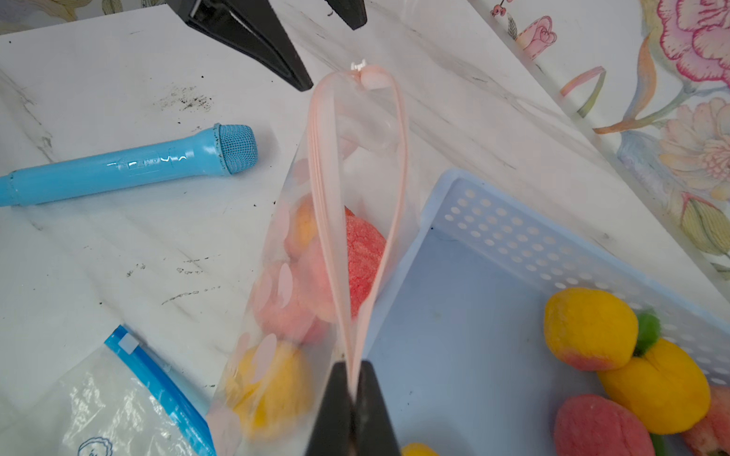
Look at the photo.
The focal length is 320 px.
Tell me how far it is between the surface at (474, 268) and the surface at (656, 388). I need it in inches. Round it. I get 6 inches.
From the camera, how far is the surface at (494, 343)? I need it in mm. I'd estimate 301 millimetres.
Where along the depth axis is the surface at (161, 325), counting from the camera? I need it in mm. It's 267 millimetres away.
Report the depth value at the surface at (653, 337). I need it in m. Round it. The surface at (653, 337) sits about 0.27 metres away.
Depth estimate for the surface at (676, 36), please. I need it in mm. That's 342 millimetres.
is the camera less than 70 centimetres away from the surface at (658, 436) yep
